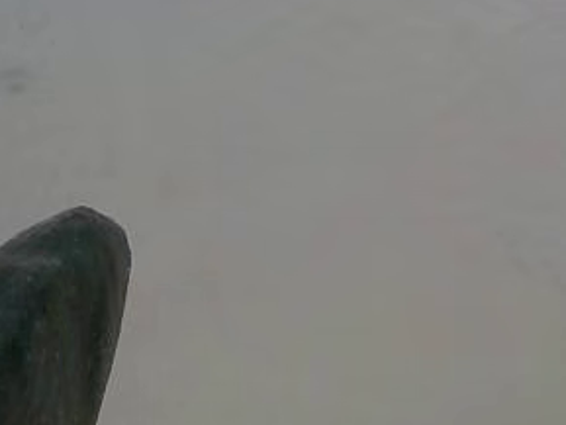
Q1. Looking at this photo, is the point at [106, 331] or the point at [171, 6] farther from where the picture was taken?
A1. The point at [171, 6]

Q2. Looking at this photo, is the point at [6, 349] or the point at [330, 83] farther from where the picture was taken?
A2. The point at [330, 83]

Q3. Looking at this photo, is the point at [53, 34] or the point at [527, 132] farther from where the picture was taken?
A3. The point at [527, 132]

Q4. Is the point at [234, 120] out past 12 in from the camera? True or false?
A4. True

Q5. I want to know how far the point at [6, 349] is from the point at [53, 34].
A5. 16.1 in

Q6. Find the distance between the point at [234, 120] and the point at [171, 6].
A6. 3.2 in

